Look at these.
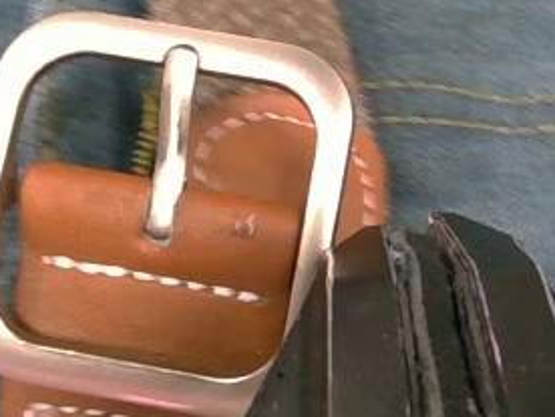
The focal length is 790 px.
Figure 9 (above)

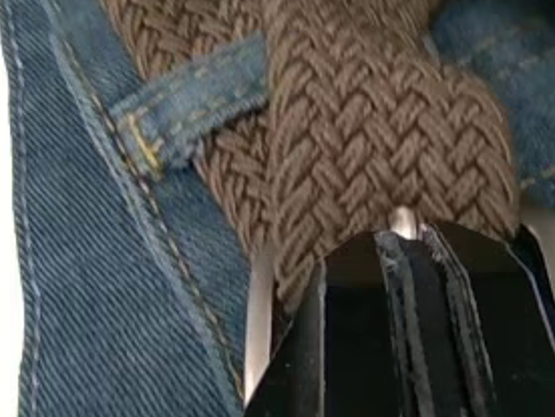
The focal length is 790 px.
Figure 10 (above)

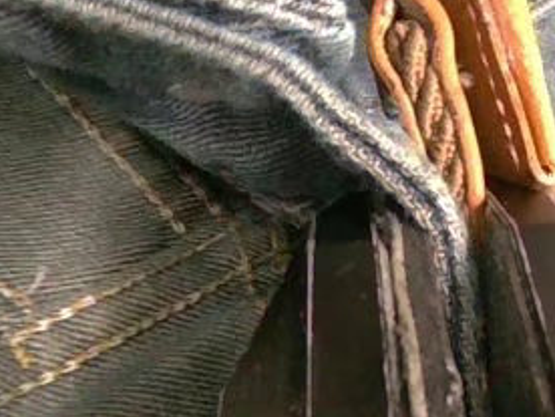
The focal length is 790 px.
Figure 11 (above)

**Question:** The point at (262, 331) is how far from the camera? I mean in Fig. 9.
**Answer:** 9.0cm.

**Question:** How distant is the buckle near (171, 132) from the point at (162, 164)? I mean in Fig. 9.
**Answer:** 0.4cm.

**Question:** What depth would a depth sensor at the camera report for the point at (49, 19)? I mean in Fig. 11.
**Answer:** 7.4cm.

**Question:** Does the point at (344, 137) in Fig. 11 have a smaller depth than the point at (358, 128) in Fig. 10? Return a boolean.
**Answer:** True

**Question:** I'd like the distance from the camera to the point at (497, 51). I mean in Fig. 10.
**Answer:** 11.3cm.

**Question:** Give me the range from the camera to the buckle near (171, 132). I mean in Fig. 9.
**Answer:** 8.9cm.

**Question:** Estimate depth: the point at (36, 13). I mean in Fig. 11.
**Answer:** 7.4cm.

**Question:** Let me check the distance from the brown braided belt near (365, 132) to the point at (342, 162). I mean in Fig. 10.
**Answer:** 0.5cm.

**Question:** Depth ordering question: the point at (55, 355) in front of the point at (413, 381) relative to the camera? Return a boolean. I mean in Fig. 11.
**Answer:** False

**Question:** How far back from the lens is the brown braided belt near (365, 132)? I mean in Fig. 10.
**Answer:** 9.7cm.

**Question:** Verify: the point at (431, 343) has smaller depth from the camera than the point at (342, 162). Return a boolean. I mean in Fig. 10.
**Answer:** True

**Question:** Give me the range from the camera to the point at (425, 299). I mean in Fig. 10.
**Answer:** 7.2cm.

